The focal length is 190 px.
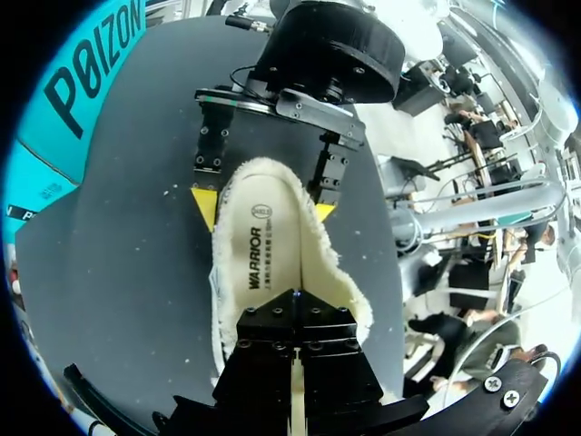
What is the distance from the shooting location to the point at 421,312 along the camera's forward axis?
4.622 ft

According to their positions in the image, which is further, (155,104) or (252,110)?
(155,104)

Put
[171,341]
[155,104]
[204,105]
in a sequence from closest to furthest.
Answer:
[204,105] < [171,341] < [155,104]

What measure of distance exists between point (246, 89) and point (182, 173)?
0.106m

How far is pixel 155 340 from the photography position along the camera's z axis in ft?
0.408

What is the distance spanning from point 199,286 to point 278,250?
0.083m

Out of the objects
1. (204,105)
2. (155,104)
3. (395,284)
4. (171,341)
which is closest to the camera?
(204,105)

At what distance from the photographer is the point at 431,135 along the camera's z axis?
2113mm

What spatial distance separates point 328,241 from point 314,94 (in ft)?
0.352

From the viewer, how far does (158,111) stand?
0.504 ft

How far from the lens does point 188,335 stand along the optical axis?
0.461 feet

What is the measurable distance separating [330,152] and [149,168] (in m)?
0.178

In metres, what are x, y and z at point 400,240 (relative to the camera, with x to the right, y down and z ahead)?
(0.576, 0.091, 0.944)

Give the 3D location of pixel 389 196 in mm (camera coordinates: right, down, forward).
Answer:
(500, -144, 932)

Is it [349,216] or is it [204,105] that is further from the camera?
[349,216]

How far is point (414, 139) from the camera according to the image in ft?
5.860

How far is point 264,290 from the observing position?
0.503 ft

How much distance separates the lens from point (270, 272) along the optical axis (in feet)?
0.515

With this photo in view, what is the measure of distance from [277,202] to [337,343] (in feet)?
0.400

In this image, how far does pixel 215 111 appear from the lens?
10.5cm

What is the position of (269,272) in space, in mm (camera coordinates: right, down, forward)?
(-23, 41, 157)

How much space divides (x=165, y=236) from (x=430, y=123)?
354.9 centimetres

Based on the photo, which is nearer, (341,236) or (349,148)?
(349,148)
